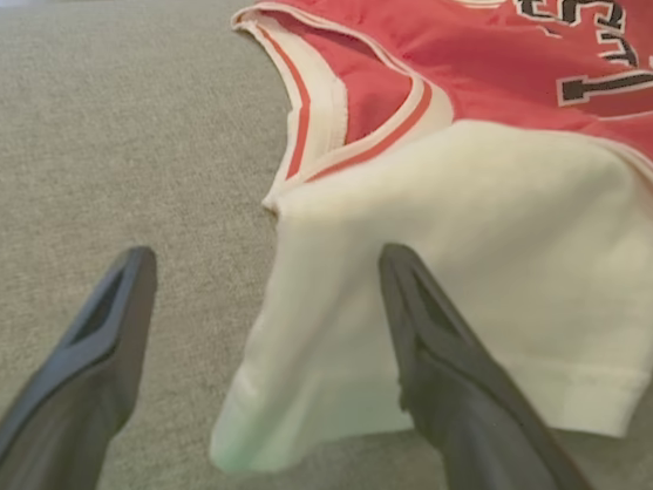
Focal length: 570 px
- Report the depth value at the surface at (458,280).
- The camera is 13.0 cm from the surface at (458,280).
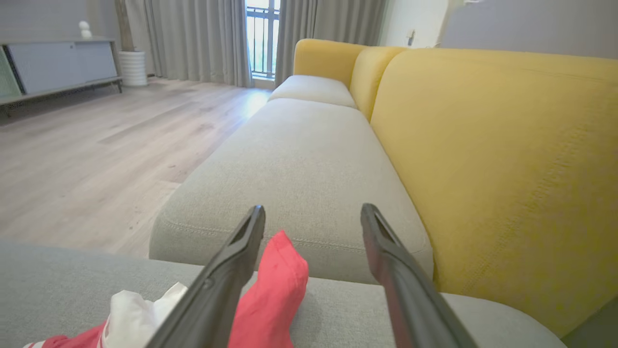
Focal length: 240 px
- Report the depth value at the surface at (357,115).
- The camera is 116.8 cm from the surface at (357,115).
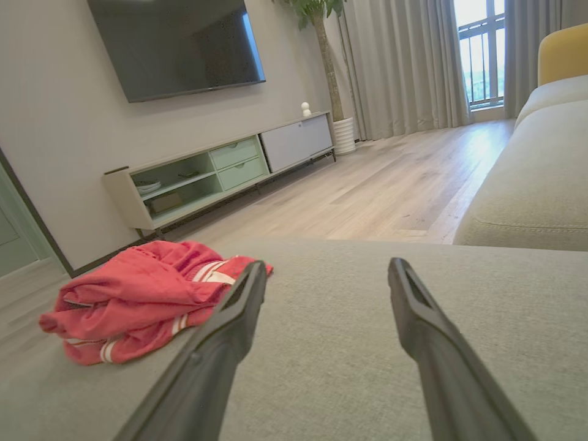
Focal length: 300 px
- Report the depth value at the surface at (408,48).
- The camera is 329.1 cm from the surface at (408,48).
